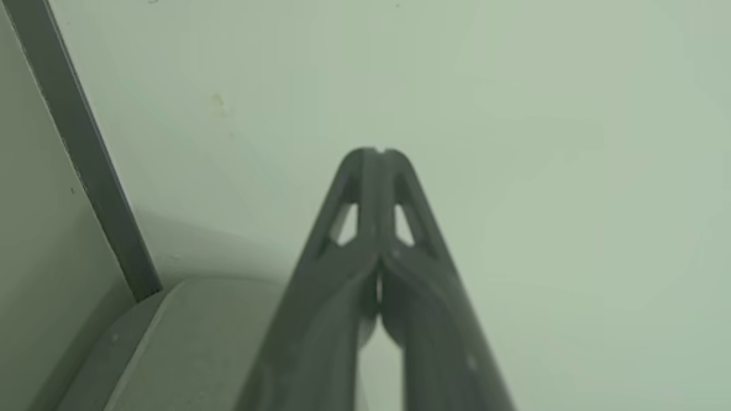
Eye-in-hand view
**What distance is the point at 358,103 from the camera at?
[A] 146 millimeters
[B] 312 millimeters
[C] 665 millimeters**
C

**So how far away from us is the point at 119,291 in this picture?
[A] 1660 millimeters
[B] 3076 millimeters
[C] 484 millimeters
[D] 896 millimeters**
D

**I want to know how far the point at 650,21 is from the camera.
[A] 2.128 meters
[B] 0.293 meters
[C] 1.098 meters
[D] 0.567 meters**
D

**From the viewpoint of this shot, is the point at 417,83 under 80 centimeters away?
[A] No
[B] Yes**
B

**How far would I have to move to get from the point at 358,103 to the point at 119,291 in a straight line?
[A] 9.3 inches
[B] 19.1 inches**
B

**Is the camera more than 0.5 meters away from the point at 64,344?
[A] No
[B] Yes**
B

